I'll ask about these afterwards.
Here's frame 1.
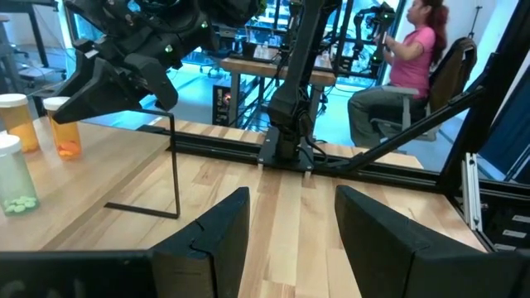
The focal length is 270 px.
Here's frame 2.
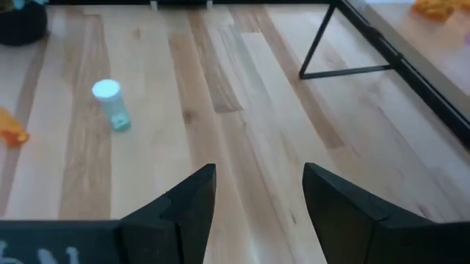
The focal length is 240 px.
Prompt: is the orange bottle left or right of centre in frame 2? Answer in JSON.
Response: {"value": "left"}

